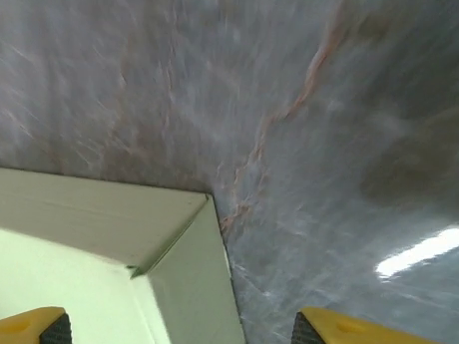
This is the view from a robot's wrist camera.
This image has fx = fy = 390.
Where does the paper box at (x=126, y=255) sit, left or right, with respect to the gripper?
left
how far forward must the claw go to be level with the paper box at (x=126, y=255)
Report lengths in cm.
2.4 centimetres
